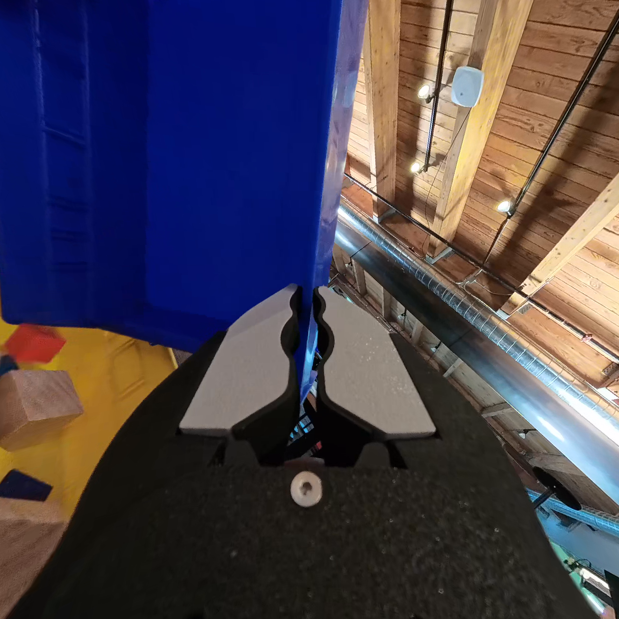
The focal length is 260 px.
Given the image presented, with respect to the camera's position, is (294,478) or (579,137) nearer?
(294,478)

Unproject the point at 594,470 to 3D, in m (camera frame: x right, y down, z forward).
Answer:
(3.066, 1.735, 2.798)

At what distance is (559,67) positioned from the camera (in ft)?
6.12

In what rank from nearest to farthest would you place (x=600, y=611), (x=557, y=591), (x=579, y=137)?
1. (x=557, y=591)
2. (x=600, y=611)
3. (x=579, y=137)

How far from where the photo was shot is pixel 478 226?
334.8 cm

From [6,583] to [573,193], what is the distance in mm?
3435

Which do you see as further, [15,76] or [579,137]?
[579,137]

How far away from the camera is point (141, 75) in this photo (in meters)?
0.20

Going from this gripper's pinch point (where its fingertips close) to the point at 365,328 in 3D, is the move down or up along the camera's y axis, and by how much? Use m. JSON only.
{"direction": "down", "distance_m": 0.017}

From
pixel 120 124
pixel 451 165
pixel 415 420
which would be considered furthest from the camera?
pixel 451 165

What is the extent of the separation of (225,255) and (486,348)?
13.738ft

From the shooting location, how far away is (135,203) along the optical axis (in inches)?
8.33

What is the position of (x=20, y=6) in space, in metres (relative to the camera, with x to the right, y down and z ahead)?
(-0.168, -0.176, 0.151)

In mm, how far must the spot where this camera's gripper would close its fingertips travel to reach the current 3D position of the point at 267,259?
68

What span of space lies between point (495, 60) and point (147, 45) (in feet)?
9.30

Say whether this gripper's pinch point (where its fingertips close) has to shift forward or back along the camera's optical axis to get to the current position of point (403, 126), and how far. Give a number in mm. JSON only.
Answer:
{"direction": "forward", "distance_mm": 3198}

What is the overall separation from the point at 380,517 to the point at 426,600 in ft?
0.04

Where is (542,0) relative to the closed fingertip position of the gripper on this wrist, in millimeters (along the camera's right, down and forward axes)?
(1558, -2057, 1592)

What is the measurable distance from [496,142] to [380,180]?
1652mm

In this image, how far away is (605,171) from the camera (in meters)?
2.00

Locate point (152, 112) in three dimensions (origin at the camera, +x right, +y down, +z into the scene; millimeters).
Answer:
(-124, -156, 205)

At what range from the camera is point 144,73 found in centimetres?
20.0

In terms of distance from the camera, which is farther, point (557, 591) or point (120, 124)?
point (120, 124)

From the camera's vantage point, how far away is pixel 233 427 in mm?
64

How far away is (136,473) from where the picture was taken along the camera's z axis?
0.06 m

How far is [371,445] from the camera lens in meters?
0.06

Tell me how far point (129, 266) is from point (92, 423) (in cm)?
13.3
